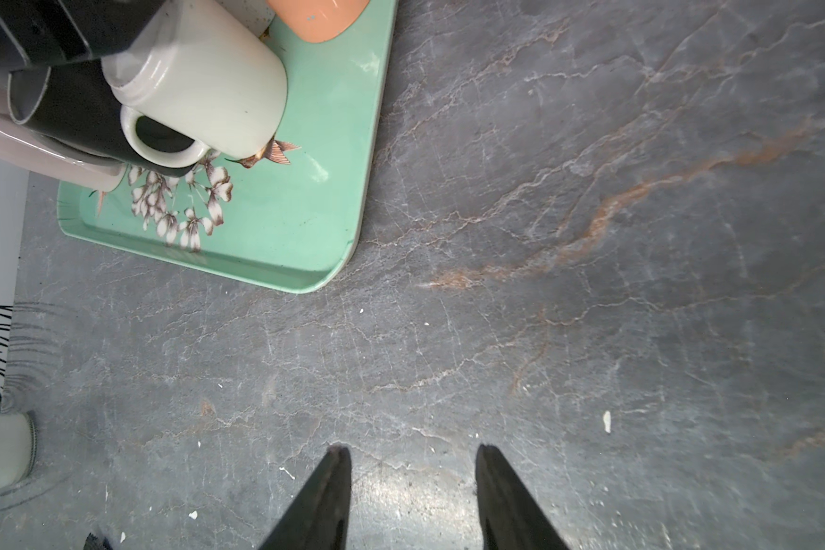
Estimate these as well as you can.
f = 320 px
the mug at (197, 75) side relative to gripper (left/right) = left
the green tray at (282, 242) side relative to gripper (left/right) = left
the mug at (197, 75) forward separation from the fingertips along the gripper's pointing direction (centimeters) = 17.1
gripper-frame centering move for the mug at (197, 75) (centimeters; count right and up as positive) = (-13.9, 10.8)
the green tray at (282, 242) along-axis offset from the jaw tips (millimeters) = 161
